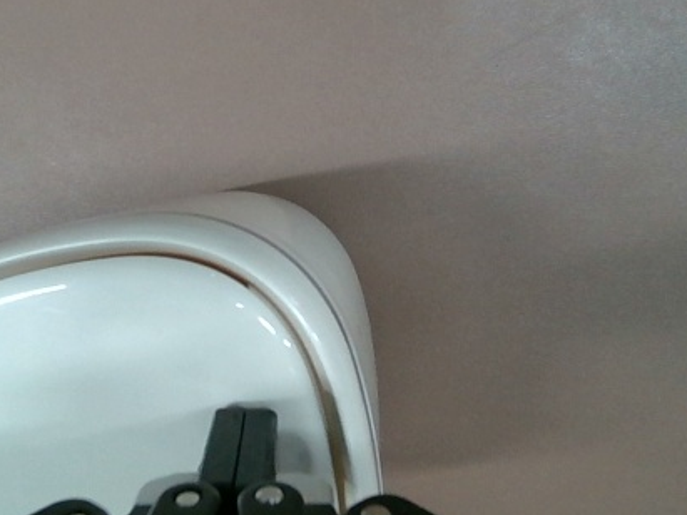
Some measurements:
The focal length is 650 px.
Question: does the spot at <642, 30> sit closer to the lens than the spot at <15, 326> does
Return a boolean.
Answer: false

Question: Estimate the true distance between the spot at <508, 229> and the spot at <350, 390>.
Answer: The spot at <350, 390> lies at a distance from the spot at <508, 229> of about 145 mm.

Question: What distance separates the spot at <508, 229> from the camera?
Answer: The distance from the camera to the spot at <508, 229> comes out to 274 mm.

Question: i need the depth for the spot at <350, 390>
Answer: The distance from the camera to the spot at <350, 390> comes out to 152 mm.

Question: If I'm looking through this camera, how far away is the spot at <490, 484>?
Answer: The spot at <490, 484> is at a depth of 298 mm.

